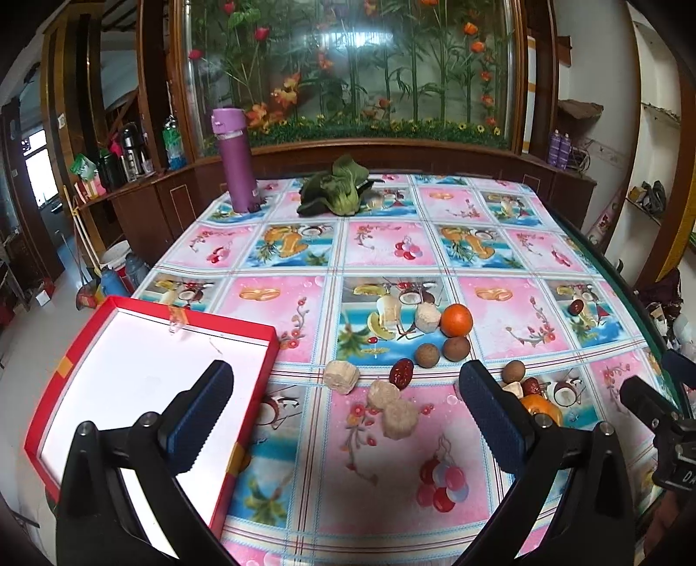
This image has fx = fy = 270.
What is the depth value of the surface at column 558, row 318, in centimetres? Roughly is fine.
approximately 25cm
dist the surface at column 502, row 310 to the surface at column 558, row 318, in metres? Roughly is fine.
approximately 0.08m
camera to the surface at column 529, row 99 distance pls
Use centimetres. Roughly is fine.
approximately 97cm
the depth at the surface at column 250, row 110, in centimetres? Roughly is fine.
approximately 104cm
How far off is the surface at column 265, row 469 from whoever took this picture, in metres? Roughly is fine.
approximately 0.16m
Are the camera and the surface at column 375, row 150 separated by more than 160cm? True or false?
false
